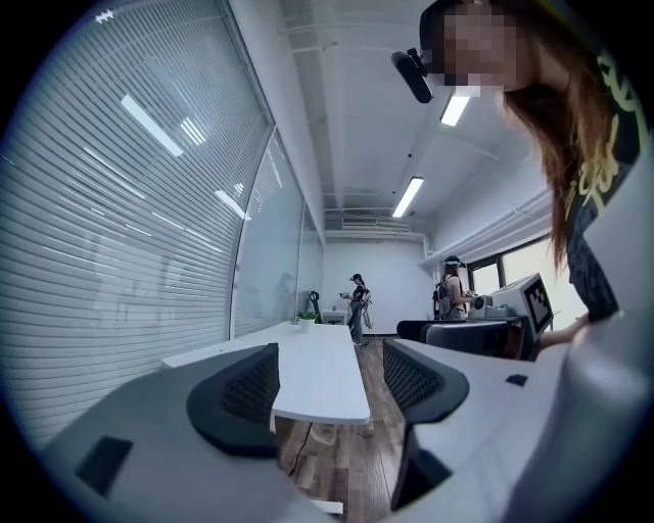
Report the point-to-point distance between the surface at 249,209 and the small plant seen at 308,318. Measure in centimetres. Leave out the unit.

78.8

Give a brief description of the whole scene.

This is a bright room with white walls, a wood-look floor and a long white table beside a glass partition with blinds. Dark chairs stand in the foreground, and a person with long hair and head-mounted gear leans in at the right. Two more people stand farther back in the room.

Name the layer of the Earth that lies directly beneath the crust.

The mantle

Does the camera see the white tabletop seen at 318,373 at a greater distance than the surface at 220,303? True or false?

false

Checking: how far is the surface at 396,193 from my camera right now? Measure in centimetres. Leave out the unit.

319.6

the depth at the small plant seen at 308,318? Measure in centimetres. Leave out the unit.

99.8

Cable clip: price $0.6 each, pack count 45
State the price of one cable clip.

$0.6

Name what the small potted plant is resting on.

The long white table

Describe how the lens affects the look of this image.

The wide fisheye lens bends straight lines and leaves the corners dark.

